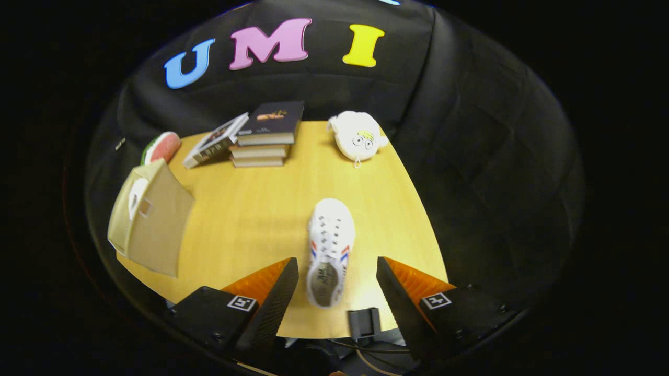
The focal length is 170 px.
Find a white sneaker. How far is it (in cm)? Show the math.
Pixel: (329, 245)
Opposite edges: (309, 252), (349, 254)
Size in pixels = √((349 - 309)² + (254 - 252)²) = 40 px
True size ≈ 6.5 cm
Depth = focal length · true size / size in pixels = 170 · 6.5 / 40 = 27.6 cm
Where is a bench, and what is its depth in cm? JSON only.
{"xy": [251, 219], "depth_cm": 35.8}
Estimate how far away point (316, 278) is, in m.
0.221
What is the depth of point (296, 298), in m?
0.259
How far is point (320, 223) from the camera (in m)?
0.301
